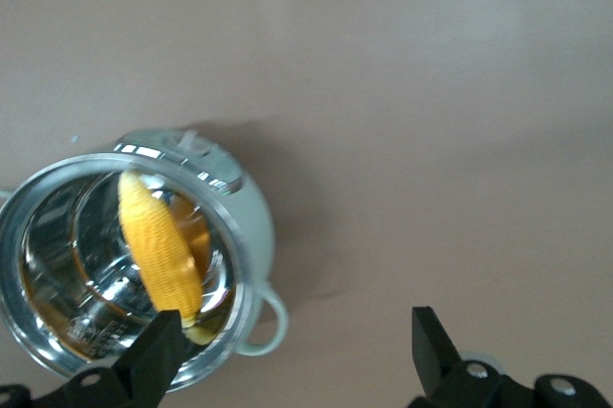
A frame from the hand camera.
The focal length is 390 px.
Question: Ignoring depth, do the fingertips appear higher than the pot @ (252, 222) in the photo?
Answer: No.

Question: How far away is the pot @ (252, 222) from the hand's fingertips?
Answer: Around 20.7 centimetres, I'd say.

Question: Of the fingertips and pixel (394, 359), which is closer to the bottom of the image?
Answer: Pixel (394, 359) is nearer the bottom of the image than the fingertips.

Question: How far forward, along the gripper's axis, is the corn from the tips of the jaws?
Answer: The corn: 16.9 centimetres.

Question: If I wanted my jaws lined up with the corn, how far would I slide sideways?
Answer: Something like 13.3 centimetres left.

